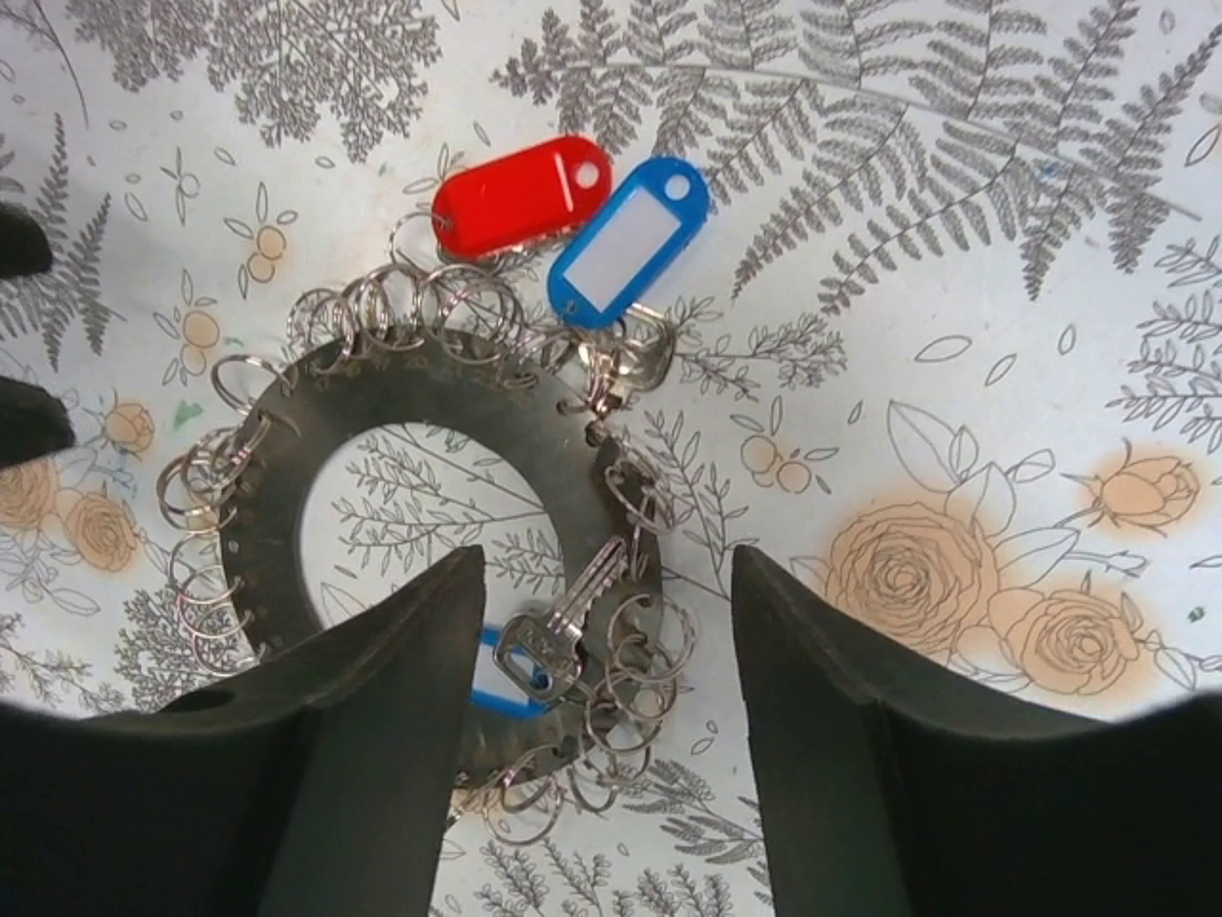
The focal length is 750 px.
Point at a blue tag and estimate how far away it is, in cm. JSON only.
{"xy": [524, 707], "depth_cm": 21.8}
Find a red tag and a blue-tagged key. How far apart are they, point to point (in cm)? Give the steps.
Red tag: at (527, 195), depth ≈ 18.8 cm
Blue-tagged key: at (655, 211), depth ≈ 18.5 cm
Difference in the image plane ≈ 3.2 cm
Depth difference = 18.8 - 18.5 = 0.3 cm
Distance = sqrt(difference in the image plane^2 + depth difference^2) = sqrt(3.2^2 + 0.3^2) = 3.2 cm
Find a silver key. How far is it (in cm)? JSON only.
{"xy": [545, 639], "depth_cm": 21.3}
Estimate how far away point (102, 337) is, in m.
0.235
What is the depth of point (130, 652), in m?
0.256
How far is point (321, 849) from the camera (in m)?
0.069
